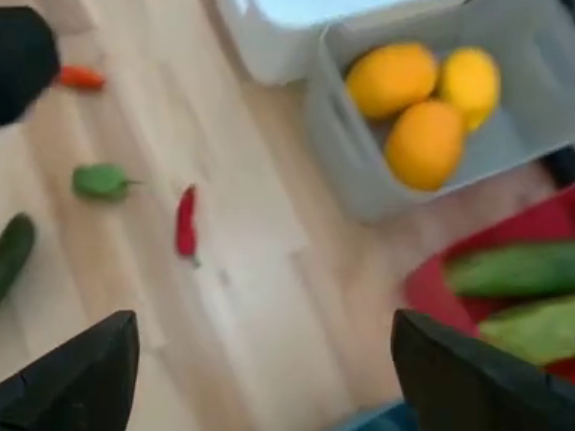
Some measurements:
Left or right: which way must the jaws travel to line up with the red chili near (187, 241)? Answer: Left.
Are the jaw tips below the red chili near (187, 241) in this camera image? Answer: Yes.
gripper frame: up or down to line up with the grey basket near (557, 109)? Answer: Up.
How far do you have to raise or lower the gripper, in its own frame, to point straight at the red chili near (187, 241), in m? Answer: Down by 0.061 meters.
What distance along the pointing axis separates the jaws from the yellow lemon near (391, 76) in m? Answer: 0.290 meters.
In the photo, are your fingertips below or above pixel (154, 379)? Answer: Above.
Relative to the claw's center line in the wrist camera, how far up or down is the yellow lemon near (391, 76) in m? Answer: Up by 0.051 meters.
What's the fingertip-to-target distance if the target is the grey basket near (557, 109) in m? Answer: 0.397 meters.
